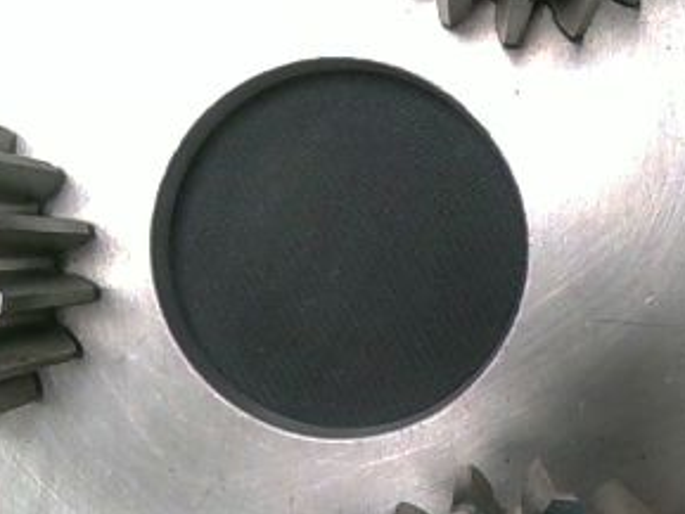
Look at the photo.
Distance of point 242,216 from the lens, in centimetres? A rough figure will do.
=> Close to 13cm.
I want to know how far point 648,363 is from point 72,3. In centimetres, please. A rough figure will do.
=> It's about 9cm.
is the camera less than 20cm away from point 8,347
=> Yes
